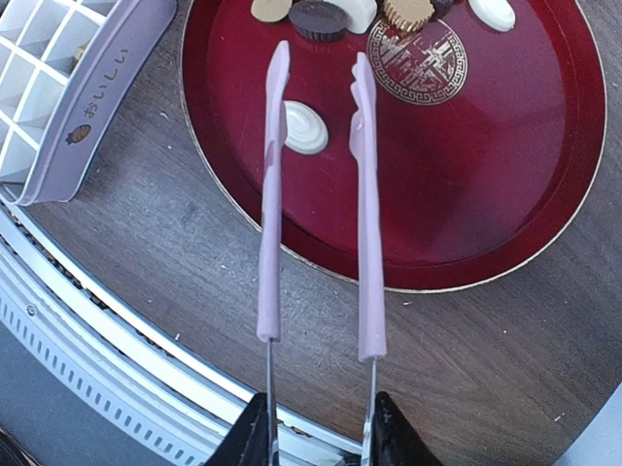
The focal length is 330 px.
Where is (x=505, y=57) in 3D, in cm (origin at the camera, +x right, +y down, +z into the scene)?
(13.7, -12.5, 18.8)

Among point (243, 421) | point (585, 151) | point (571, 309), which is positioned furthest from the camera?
point (571, 309)

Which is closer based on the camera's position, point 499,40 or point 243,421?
point 243,421

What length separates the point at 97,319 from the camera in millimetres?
221

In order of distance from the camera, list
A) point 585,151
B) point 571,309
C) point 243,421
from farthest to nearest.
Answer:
1. point 571,309
2. point 585,151
3. point 243,421

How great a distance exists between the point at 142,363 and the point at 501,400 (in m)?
0.30

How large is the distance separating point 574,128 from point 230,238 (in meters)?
0.27

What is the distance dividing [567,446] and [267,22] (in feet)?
1.61

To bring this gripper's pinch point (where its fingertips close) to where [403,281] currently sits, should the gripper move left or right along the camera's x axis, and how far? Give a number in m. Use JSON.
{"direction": "right", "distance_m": 0.051}

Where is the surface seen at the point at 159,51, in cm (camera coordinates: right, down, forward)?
(-11.2, -12.8, 19.4)

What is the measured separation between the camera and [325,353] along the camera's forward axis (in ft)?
0.73

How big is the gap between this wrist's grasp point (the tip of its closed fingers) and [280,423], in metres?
0.18

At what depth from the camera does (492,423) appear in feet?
0.76

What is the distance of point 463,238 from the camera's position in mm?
206

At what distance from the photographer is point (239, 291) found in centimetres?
21.6

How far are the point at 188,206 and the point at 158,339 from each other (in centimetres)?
10.5

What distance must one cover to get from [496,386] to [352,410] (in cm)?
12.2

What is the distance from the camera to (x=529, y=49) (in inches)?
7.34

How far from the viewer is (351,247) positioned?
20.7 cm

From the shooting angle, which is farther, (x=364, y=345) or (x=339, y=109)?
(x=339, y=109)

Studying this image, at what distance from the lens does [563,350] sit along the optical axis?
0.726 ft

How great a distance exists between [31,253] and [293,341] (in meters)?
0.24

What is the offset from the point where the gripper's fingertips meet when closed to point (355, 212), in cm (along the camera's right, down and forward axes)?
(2.3, -6.6, 11.2)

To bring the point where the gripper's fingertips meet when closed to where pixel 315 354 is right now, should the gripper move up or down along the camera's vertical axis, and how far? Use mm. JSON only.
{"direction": "down", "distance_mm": 33}

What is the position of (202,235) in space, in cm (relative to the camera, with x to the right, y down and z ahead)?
(-7.5, 0.3, 21.1)

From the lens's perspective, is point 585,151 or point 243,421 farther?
point 585,151

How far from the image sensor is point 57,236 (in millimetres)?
213
